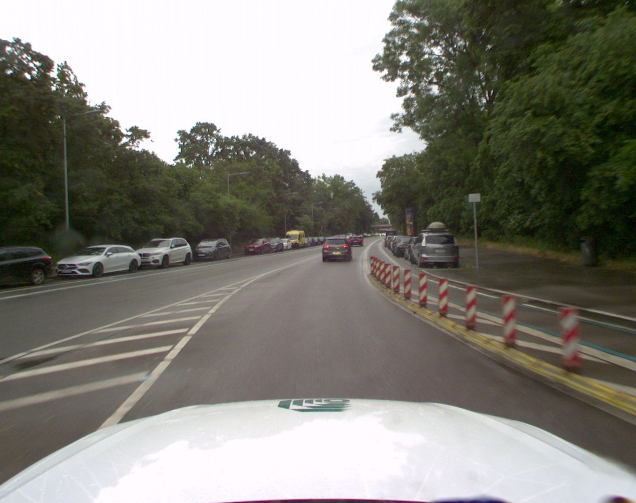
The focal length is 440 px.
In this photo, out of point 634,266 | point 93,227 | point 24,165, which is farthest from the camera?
point 93,227

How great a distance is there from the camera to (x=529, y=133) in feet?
41.9

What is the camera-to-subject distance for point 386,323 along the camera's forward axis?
7.46 m

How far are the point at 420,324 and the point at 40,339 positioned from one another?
6.03 m

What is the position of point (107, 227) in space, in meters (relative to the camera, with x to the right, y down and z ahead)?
(-13.64, -1.56, 28.00)

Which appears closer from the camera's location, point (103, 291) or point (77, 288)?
point (103, 291)

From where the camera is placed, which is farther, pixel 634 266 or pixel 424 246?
pixel 424 246

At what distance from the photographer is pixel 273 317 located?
8.14 m

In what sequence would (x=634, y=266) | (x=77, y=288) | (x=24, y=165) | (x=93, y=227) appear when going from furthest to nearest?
(x=93, y=227) → (x=24, y=165) → (x=77, y=288) → (x=634, y=266)

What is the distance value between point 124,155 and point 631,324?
29.1m

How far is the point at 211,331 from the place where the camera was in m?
7.06

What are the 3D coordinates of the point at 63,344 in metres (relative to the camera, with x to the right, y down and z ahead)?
(-3.70, 1.32, 6.32)

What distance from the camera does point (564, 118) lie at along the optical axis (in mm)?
12803

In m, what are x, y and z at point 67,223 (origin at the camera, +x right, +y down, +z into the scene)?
(-14.43, -1.58, 24.75)

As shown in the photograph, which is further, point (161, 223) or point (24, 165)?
point (161, 223)

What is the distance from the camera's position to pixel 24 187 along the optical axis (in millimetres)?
19386

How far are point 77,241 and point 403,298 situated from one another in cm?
2570

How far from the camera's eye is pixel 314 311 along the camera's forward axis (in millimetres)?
8638

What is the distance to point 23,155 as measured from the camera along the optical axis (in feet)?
63.4

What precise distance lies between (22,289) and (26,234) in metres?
7.96

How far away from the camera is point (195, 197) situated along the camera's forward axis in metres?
37.3

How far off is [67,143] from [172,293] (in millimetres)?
17213

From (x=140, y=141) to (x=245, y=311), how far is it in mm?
25809
